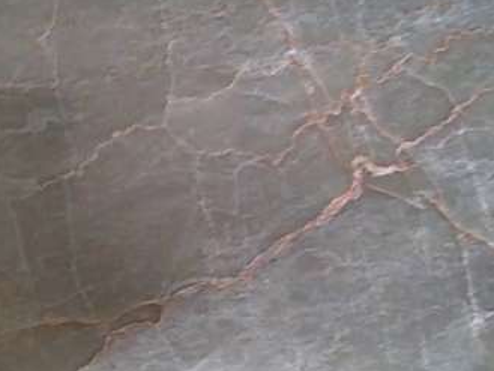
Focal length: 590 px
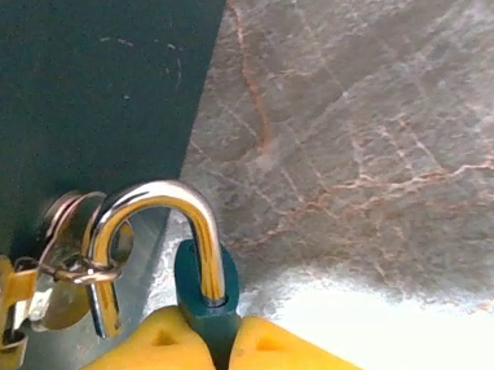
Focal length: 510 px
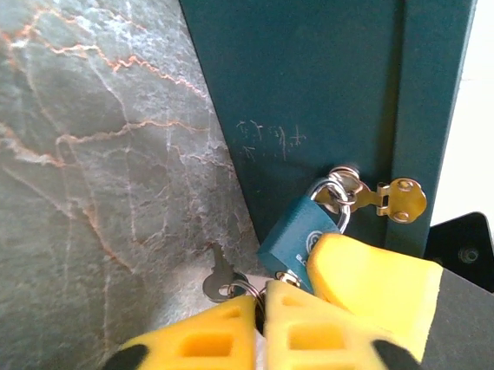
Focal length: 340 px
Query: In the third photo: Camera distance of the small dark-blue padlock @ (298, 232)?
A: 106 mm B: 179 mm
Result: A
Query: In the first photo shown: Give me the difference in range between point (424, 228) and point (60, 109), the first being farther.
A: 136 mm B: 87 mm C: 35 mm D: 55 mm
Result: C
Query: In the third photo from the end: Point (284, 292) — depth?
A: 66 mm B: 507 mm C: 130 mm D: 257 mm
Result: C
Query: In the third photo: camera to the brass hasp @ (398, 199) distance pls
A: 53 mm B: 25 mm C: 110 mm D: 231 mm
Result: C
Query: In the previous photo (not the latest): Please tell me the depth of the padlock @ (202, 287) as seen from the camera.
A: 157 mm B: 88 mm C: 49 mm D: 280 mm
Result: B
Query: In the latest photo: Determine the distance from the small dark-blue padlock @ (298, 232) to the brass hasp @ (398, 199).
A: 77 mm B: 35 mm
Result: B
